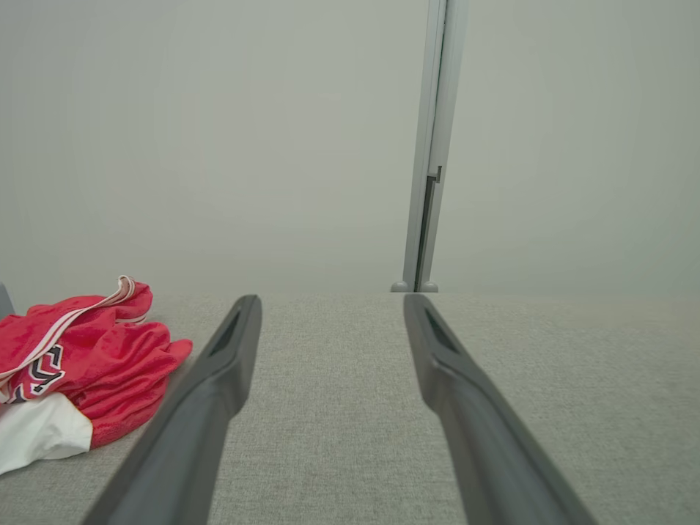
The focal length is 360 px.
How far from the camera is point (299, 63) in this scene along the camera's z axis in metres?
0.676

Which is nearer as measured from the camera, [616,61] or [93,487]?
[93,487]

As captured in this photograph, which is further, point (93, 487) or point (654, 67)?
point (654, 67)

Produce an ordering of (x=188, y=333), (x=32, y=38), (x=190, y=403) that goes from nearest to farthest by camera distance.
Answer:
1. (x=190, y=403)
2. (x=188, y=333)
3. (x=32, y=38)

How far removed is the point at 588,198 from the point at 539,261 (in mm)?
165

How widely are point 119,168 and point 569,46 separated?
905 millimetres

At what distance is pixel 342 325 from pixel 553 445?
0.745 ft

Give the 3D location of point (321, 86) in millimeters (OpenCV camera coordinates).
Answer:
(-54, -334, 693)

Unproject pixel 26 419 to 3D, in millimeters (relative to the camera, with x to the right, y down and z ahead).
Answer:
(-221, 107, 229)

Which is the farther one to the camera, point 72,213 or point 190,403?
point 72,213

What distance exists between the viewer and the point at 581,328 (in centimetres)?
41.1

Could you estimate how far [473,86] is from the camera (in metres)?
0.708

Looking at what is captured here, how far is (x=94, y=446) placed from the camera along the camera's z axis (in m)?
0.237

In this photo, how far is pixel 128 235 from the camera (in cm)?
77.2

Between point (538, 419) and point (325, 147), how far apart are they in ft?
2.005

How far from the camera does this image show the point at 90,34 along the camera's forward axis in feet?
2.076

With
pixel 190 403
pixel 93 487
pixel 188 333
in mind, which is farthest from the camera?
pixel 188 333

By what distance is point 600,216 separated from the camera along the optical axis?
80.4 centimetres

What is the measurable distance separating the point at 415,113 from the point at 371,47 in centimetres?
14.4

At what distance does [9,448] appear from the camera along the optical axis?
0.718ft

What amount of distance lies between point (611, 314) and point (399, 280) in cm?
45.5

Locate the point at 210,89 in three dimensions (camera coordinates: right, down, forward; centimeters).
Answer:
(-26.4, -32.8, 68.1)

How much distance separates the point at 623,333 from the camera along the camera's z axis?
15.84 inches
